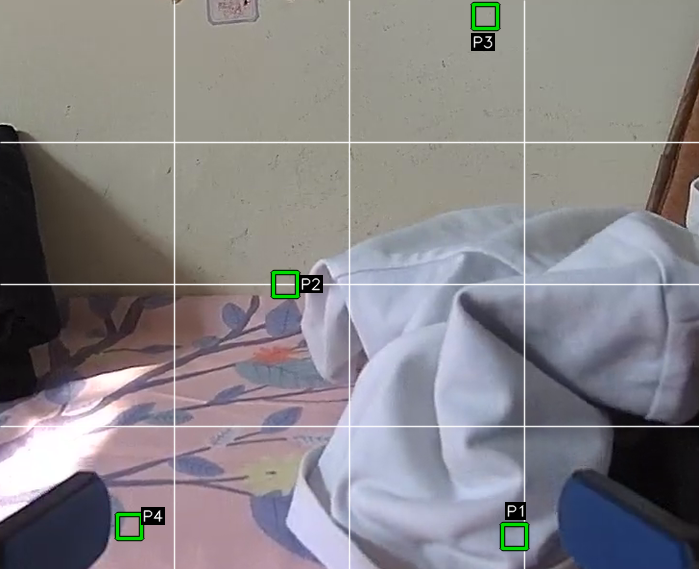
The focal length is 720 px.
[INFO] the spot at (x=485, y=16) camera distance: 44.5 cm
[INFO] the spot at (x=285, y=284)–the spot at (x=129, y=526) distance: 27.3 cm
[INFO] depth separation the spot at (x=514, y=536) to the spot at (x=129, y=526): 7.7 cm
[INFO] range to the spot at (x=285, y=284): 50.1 cm
